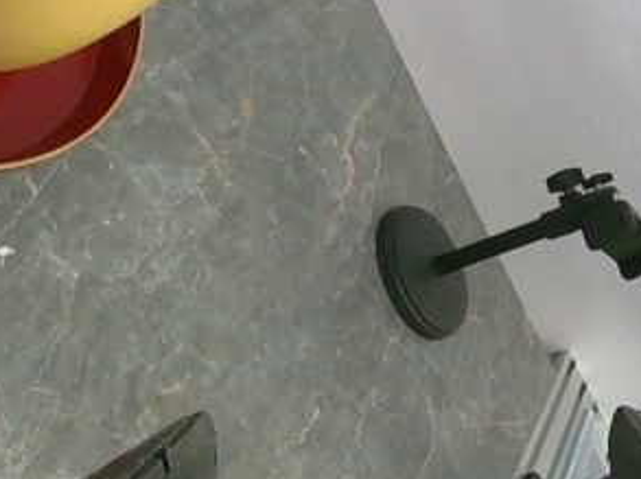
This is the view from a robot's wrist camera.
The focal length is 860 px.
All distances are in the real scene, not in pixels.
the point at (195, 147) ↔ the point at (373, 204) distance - 18.7 cm.
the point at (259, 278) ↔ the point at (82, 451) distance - 17.4 cm.
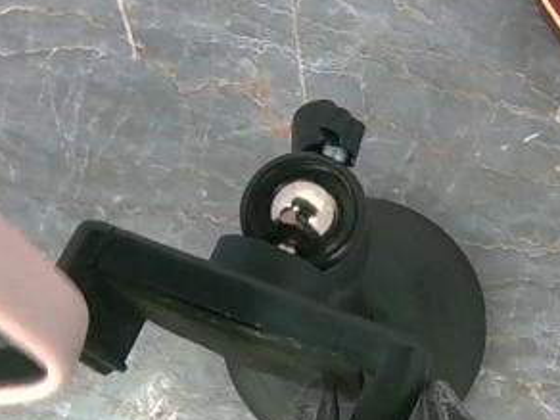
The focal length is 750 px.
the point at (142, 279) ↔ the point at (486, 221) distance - 22.0 cm.
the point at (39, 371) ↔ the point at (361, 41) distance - 28.6 cm.
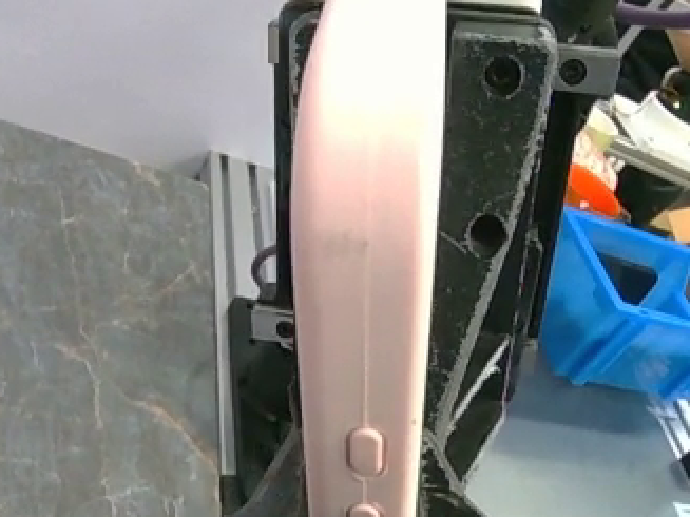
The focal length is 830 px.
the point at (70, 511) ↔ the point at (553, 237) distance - 38.5 cm.
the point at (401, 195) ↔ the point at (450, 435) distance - 14.4 cm.
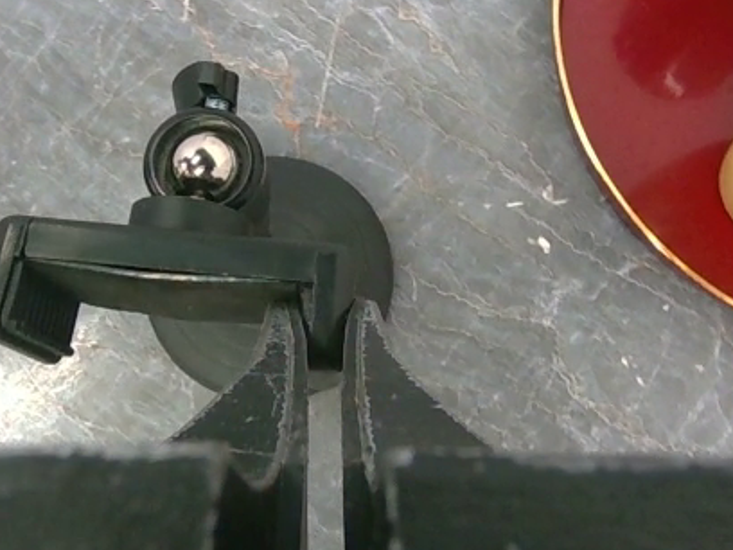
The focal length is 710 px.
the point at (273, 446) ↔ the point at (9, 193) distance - 30.2 cm.
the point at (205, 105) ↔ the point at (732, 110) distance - 28.6 cm.
